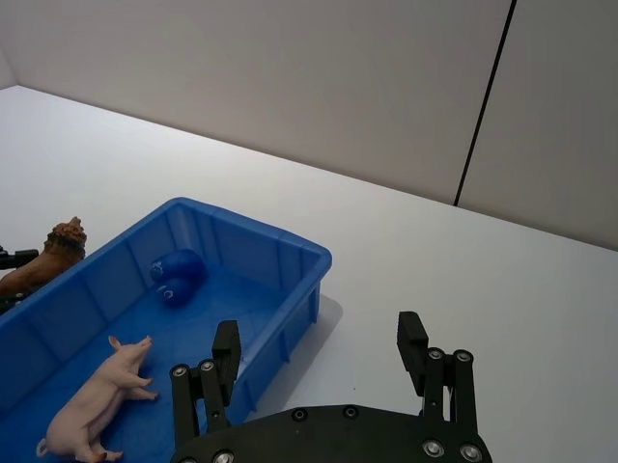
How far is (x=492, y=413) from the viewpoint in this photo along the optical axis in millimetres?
283

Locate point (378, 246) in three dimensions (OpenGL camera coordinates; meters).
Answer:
(0.080, -0.016, -0.432)

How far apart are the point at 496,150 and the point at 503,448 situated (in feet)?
1.017

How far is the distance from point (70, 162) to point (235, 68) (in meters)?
0.295

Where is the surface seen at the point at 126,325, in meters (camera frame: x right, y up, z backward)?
(-0.164, -0.085, -0.341)

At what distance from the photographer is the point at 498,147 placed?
0.431m

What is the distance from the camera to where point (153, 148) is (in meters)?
0.615

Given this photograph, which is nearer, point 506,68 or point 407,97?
point 506,68

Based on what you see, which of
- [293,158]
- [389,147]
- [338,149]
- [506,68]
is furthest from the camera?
[293,158]

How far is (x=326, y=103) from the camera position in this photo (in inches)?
19.99

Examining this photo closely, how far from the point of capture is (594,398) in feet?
0.953

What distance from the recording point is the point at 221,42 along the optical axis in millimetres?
532

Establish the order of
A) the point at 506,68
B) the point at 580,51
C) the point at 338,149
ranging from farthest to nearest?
the point at 338,149 > the point at 506,68 > the point at 580,51

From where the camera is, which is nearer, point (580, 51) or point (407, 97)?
point (580, 51)

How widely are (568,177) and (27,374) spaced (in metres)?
0.542

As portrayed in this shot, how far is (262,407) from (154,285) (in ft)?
0.550

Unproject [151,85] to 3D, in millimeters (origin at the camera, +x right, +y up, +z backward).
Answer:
(-266, 250, -644)

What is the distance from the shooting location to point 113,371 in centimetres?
27.6

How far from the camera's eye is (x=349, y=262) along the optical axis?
41.1cm

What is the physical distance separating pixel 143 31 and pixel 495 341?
63.9cm

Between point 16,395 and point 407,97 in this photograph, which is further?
point 407,97

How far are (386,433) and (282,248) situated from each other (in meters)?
0.238

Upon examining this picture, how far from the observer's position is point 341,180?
0.533m
